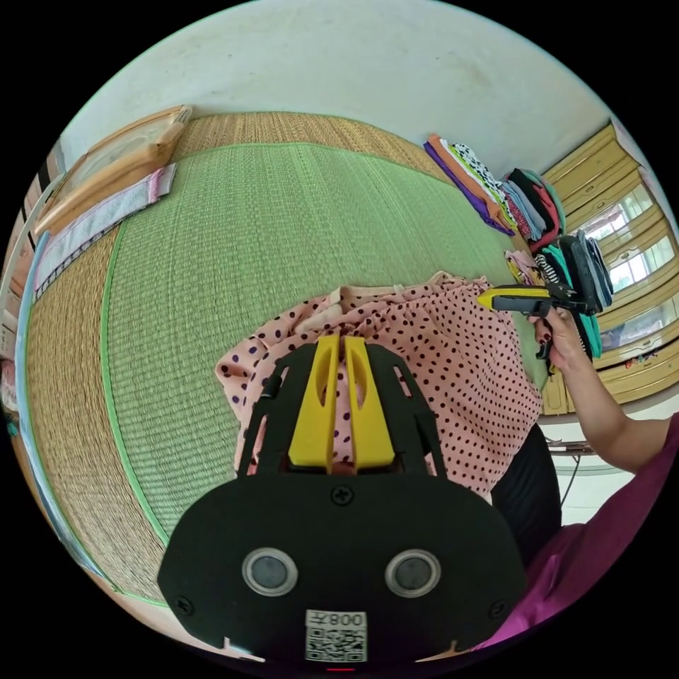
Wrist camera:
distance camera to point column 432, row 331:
30.9 cm
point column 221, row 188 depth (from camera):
26.8 cm
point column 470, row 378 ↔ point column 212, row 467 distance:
41.8 cm
